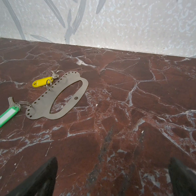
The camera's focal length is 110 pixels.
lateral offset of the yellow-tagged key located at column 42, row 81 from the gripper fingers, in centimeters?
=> left by 16.4
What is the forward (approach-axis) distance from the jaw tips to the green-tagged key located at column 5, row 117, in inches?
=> 4.4
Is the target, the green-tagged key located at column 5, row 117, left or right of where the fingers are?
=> left
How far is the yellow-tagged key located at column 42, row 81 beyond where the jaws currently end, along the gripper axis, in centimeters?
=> 19.7
